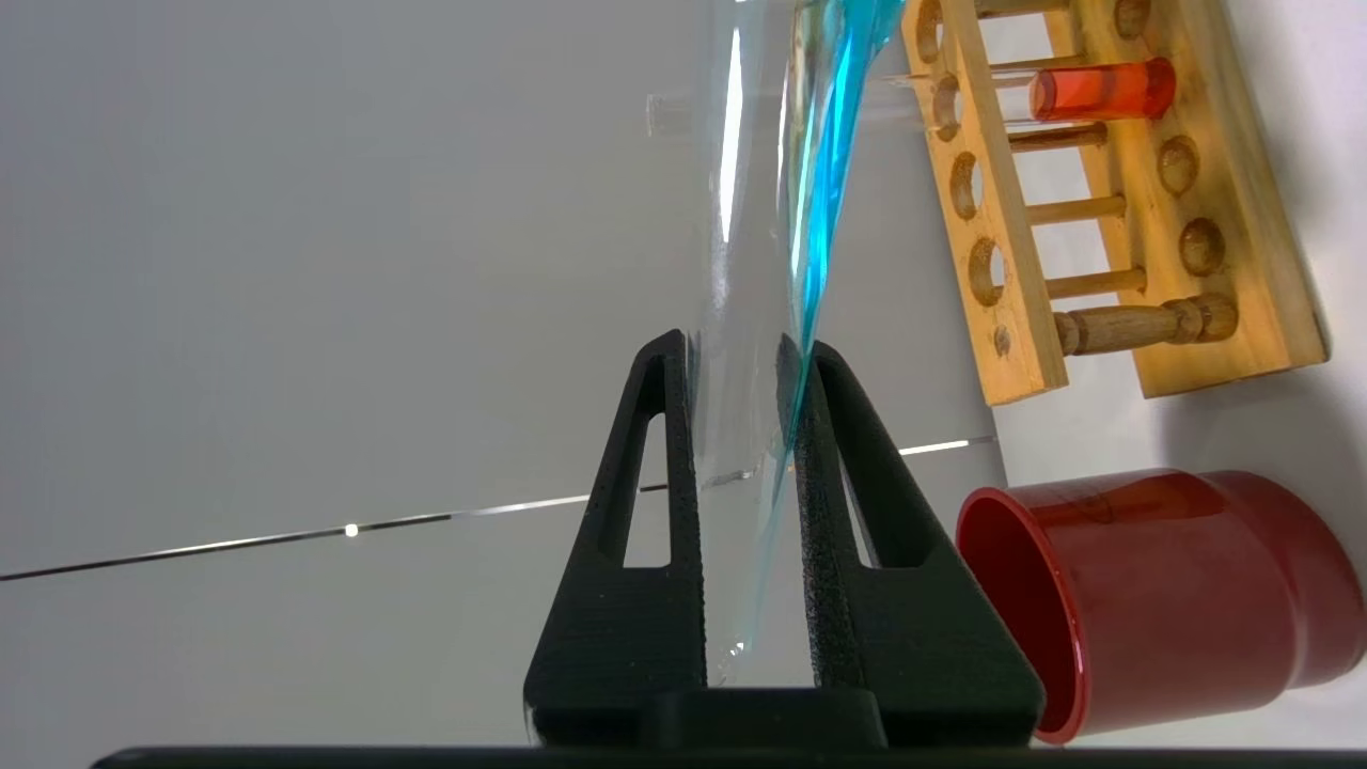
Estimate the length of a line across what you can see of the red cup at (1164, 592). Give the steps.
True size ≈ 7.6 cm
Edges: (1142, 471), (1188, 717)
Size in the image = √((1188 - 1142)² + (717 - 471)²) = 250 px
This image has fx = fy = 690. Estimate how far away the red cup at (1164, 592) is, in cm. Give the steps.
Depth = focal length × true size / size in the image = 690 × 7.6 / 250 = 21.0 cm
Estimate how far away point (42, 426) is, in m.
0.435
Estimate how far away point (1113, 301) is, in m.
0.289
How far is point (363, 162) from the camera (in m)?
0.458
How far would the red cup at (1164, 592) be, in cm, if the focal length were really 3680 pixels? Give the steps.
Depth = focal length × true size / size in the image = 3680 × 7.6 / 250 = 111.9 cm
